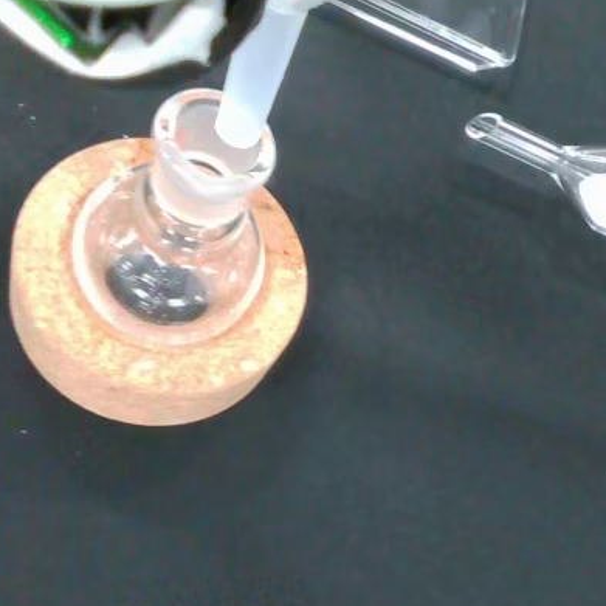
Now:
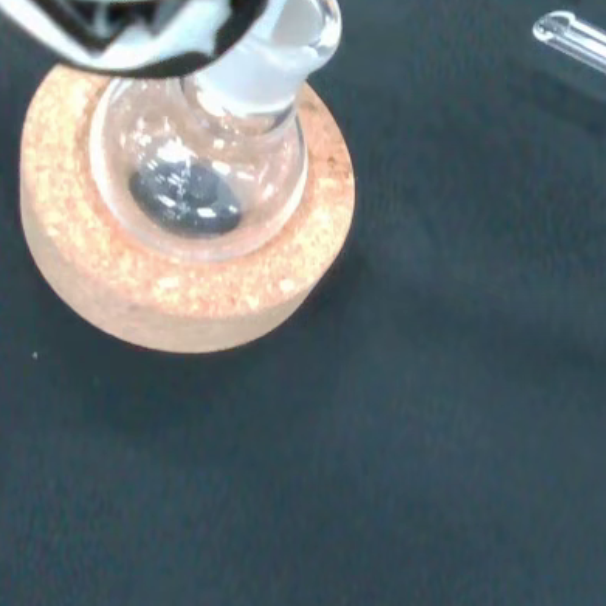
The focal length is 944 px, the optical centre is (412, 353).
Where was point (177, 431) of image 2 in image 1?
[150, 497]
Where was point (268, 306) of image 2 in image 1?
[231, 384]
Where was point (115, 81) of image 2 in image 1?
[95, 192]
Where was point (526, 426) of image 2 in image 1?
[466, 484]
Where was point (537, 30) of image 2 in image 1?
[469, 129]
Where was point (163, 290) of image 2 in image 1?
[138, 372]
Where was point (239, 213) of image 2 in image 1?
[205, 302]
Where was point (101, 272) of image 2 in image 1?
[83, 358]
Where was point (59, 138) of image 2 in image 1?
[46, 242]
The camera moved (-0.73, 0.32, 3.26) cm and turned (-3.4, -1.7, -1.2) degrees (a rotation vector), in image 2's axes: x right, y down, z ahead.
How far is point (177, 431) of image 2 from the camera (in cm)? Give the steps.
Same point in image 1: (150, 497)
Lens distortion: small
Corrected for the turn = (150, 497) rotated by (3.4, 1.7, 1.2) degrees = (179, 434)
Disparity in y = 434 − 431 = 3 px, too small to triangulate
Estimated depth ≈ 23.7 cm
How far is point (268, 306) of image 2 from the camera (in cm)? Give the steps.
Same point in image 1: (231, 384)
Lens distortion: small
Corrected for the turn = (231, 384) rotated by (3.4, 1.7, 1.2) degrees = (260, 324)
Disparity in y = 324 − 306 = 18 px
Pixels from centre = 324 − 353 = -29 px
Depth = (focal length × move down − pixels from centre × move ahead) ÷ disparity = (944 × 0.32 − (-29) × 3.26) ÷ 18 = (302.08 − (-94.54)) ÷ 18 = 396.62 ÷ 18 = 22.0 cm
